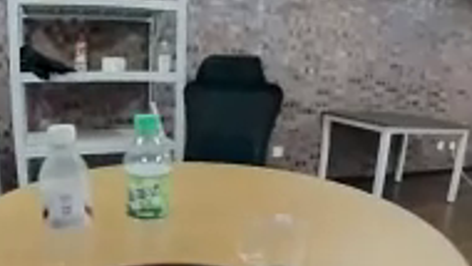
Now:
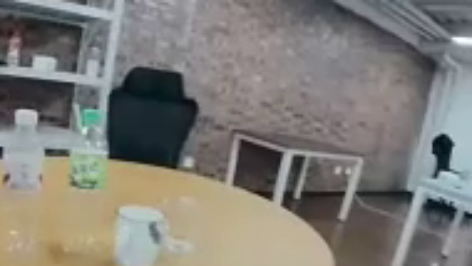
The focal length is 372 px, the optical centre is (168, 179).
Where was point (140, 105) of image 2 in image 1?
[218, 96]
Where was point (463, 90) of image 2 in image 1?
out of view
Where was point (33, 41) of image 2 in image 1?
[100, 43]
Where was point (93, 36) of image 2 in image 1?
[161, 29]
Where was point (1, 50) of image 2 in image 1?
[68, 57]
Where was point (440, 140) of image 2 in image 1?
out of view
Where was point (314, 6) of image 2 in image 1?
out of view
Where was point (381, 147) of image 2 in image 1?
out of view
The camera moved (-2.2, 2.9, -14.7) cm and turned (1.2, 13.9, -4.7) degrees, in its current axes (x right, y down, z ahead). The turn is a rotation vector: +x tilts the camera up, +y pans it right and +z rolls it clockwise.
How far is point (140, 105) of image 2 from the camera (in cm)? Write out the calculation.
Match in image 1: (218, 96)
Lens distortion: small
With the camera's turn undone = (218, 96) rotated by (-1.2, -13.9, 4.7) degrees = (134, 105)
Parallax in x = 134 - 140 = -6 px, too small to triangulate
Estimated depth ~ 198.9 cm
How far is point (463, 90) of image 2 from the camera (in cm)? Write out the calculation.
Match in image 1: out of view, so can't triangulate
Estimated depth ~ 464.6 cm
